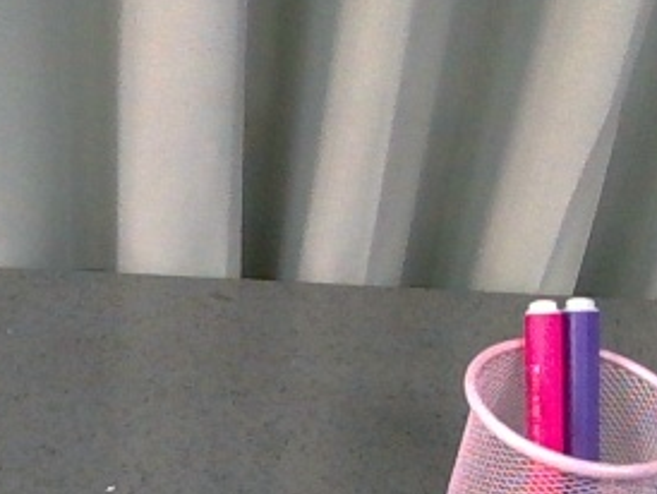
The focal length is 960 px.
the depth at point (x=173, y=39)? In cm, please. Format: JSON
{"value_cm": 58.5}
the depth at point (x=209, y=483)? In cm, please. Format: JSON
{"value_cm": 47.3}
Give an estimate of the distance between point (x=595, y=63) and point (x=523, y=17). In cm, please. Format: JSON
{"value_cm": 5.6}
